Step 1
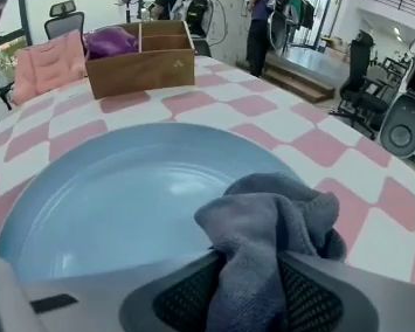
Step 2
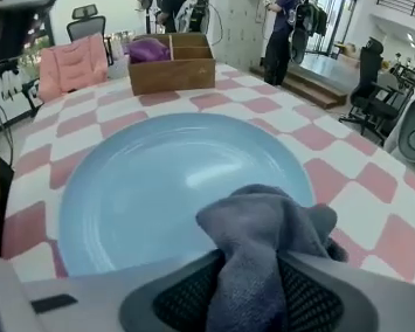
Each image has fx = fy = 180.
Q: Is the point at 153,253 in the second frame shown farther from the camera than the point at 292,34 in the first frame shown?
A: no
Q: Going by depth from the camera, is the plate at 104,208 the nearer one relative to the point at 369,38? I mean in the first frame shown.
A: yes
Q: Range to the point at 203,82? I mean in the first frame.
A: approx. 35.5 cm
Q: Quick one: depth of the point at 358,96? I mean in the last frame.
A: approx. 148.0 cm
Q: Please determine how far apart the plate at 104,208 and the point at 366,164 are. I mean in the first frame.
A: approx. 31.4 cm
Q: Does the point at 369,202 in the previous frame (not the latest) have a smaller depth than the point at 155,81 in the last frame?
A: yes
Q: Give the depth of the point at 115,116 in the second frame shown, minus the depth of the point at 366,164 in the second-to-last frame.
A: 14.8 cm
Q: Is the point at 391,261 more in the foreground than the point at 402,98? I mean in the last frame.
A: yes
